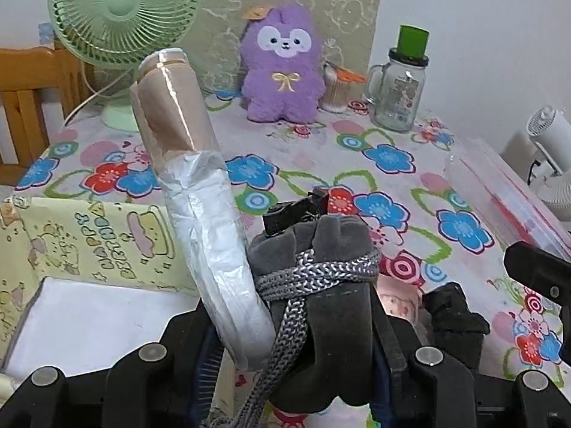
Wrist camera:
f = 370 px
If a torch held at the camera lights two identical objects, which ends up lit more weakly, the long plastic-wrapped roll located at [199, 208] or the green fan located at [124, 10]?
The green fan
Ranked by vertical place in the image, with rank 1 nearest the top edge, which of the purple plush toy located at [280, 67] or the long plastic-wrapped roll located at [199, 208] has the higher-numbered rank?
The long plastic-wrapped roll
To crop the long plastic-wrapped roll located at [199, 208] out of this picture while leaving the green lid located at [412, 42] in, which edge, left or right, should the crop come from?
Left
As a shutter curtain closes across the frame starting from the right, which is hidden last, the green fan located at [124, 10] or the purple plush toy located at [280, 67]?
The green fan
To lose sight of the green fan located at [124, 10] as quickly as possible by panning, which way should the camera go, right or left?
Right
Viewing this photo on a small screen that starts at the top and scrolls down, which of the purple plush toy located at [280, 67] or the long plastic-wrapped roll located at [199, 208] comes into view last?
The long plastic-wrapped roll
